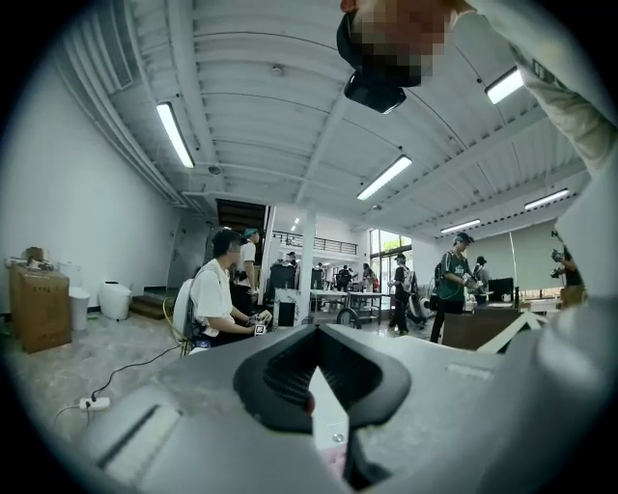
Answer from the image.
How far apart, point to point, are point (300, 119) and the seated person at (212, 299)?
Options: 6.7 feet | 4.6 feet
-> 6.7 feet
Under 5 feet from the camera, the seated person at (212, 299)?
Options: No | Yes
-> Yes
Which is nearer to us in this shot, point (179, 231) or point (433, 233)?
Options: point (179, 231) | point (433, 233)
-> point (179, 231)
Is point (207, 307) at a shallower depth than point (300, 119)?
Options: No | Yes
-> Yes
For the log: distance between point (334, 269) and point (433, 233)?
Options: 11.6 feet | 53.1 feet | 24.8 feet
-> 11.6 feet
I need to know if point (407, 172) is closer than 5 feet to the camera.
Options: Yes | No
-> No
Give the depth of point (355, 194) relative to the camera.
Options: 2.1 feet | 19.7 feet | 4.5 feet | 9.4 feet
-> 9.4 feet
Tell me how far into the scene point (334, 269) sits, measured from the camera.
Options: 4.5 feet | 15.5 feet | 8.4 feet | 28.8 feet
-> 15.5 feet
